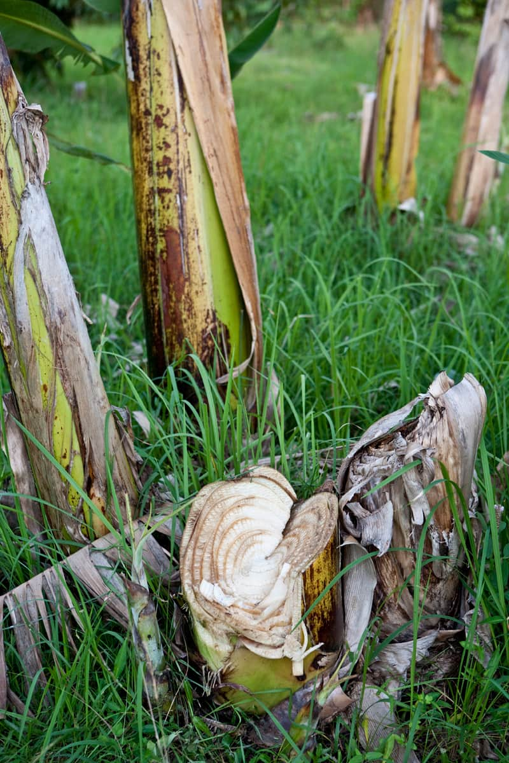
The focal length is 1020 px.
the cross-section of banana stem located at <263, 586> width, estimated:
0.6 feet
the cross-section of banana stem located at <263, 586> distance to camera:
4.0 feet
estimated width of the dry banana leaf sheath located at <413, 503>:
0.5 feet
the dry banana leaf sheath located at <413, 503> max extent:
1.1 feet
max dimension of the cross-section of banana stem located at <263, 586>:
0.9 feet
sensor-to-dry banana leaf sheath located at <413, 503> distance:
4.1 feet
